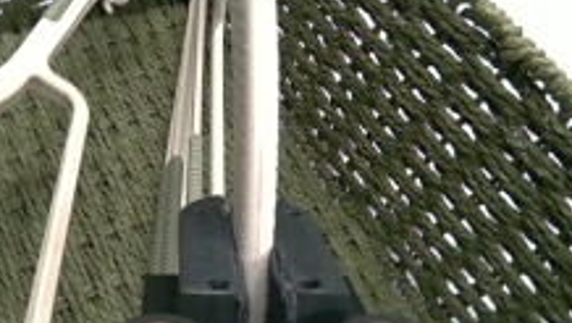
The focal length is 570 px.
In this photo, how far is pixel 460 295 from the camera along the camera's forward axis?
0.776 ft

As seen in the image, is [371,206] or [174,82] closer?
[371,206]

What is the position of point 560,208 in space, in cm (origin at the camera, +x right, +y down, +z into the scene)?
(8.4, 1.6, 19.5)

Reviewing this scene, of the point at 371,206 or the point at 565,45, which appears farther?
the point at 565,45

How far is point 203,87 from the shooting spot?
0.953ft

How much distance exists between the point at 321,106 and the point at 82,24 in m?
0.135

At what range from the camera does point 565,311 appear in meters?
0.202

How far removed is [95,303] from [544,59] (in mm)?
175

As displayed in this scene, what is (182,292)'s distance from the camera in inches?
2.98

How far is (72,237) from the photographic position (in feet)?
0.742

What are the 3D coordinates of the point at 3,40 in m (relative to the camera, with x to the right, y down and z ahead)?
(-0.143, -0.062, 0.274)

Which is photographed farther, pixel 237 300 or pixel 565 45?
pixel 565 45

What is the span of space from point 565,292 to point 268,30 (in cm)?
15.6

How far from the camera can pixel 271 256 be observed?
90 millimetres

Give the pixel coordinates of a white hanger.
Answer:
(253, 95)

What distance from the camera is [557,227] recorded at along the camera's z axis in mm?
197

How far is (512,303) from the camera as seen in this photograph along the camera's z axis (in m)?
0.218

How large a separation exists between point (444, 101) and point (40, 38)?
0.497 feet
